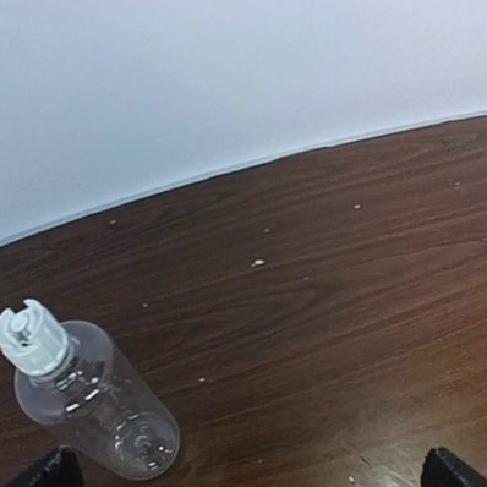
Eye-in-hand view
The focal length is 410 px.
In the camera image, which side of the white cap @ (x=31, y=337), left or right, is the one farther from the gripper?
A. right B. left
=> B.
Splitting the photo into two halves along a vertical line through the gripper, is the bottle @ (x=77, y=386) found in the right or left part?
A. left B. right
=> A.
Which side border of the image, right or left, has more space between it and the white cap @ (x=31, y=337)?
A. right B. left
=> A.
